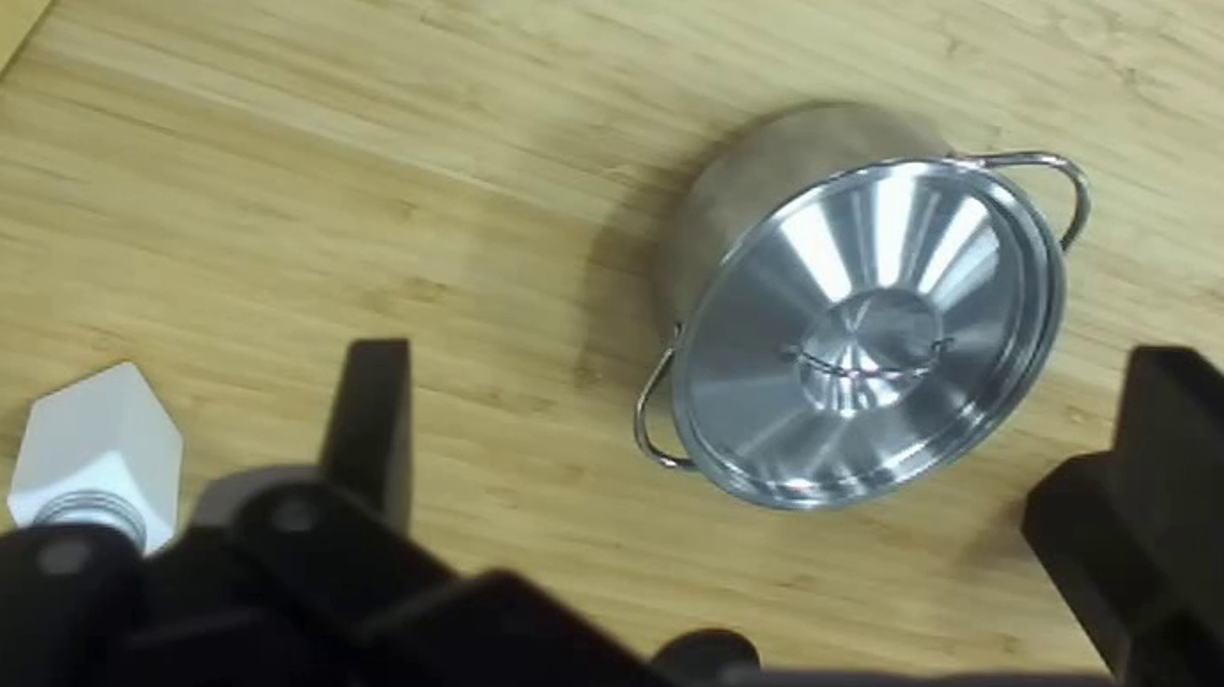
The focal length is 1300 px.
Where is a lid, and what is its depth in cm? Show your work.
Pixel: (771, 411)
Edges: (675, 426), (1053, 237)
Size in the image = √((1053 − 675)² + (426 − 237)²) = 423 px
True size ≈ 12.4 cm
Depth = focal length × true size / size in the image = 1300 × 12.4 / 423 = 38.1 cm
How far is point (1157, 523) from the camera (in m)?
0.150
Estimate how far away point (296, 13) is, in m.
0.365
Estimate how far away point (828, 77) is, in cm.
40.8
